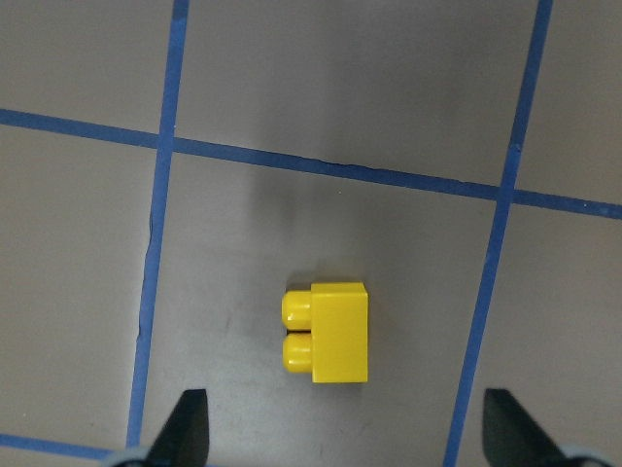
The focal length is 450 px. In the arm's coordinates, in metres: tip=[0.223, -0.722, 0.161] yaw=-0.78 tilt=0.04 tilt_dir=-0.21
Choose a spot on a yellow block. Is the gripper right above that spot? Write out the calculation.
Yellow block: at (325, 315)
Going straight down, the gripper lands at: (328, 305)
Gap right in the picture ≈ -0.002 m
Gap up in the picture ≈ -0.008 m
Picture right, in the arm's axes = (cos(yaw), sin(yaw)) = (cos(-0.78), sin(-0.78)) = (0.711, -0.703)
Picture up, in the arm's axes = (-sin(yaw), cos(yaw)) = (0.703, 0.711)
Move = gap right × picture right + gap up × picture up = -0.002 × (0.711, -0.703) + (-0.008) × (0.703, 0.711) = (-0.007, -0.004) m
New position = tip + move = (0.223, -0.722) + (-0.007, -0.004) = (0.216, -0.726) m
Distance to move = √((-0.007)² + (-0.004)²) = 0.008 m
Lined up (within 0.02 m)? 0.008 < 0.02, so yes
